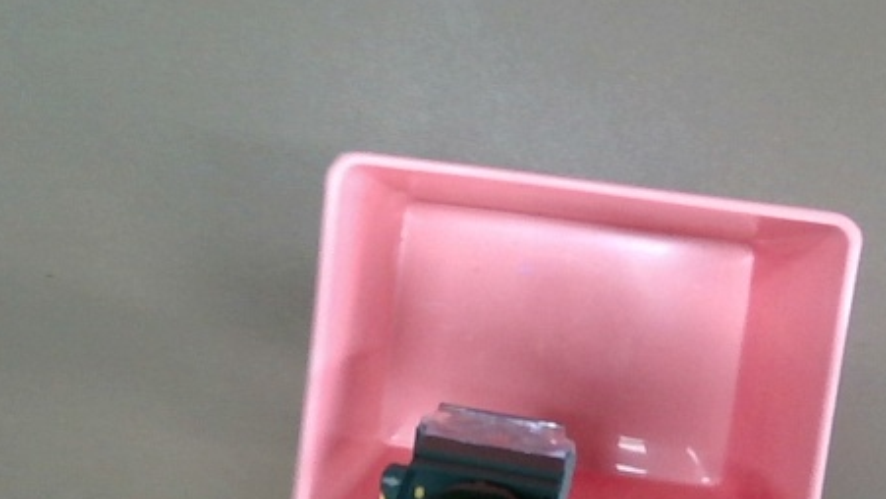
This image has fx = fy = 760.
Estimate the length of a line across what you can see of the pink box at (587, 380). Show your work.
Physical span ≈ 14.2 cm
Opposite edges: (313, 345), (832, 412)
Span in pixels = sqrt((832 - 313)^2 + (412 - 345)^2) = 523 px
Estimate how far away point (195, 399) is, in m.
0.28
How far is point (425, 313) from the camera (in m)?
0.27
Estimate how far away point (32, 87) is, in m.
0.27
